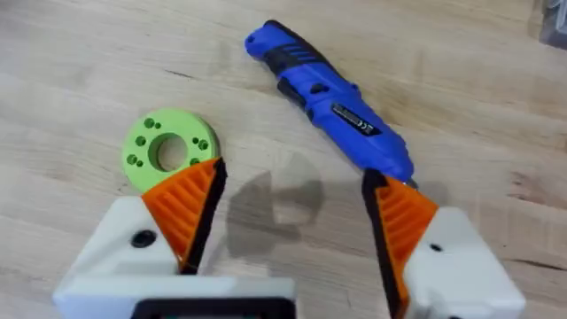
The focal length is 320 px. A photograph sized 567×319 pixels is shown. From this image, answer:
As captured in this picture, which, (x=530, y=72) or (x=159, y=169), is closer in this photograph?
(x=159, y=169)

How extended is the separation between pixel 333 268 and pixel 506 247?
0.168m

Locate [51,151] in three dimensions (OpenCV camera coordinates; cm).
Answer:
(-23.9, -0.4, 32.9)

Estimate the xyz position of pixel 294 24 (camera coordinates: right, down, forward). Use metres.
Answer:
(0.008, -0.141, 0.350)

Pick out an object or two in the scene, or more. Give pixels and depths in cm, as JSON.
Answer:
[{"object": "disc", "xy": [168, 151], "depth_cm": 32.5}, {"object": "screwdriver", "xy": [328, 93], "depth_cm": 29.7}]

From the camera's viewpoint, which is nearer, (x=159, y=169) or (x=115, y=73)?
(x=159, y=169)

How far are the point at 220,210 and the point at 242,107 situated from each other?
4.20 inches

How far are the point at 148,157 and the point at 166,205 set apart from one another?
0.154 meters

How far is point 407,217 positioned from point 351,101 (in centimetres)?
15.2

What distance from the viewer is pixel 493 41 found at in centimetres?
34.6

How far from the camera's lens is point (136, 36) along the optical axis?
0.348 m

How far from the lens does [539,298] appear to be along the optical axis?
30.6 cm

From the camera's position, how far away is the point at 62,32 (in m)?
0.349

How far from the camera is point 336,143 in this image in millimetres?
304

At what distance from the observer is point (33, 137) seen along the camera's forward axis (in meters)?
0.331

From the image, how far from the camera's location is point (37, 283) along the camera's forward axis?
12.17 inches

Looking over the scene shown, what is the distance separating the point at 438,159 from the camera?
0.326 m
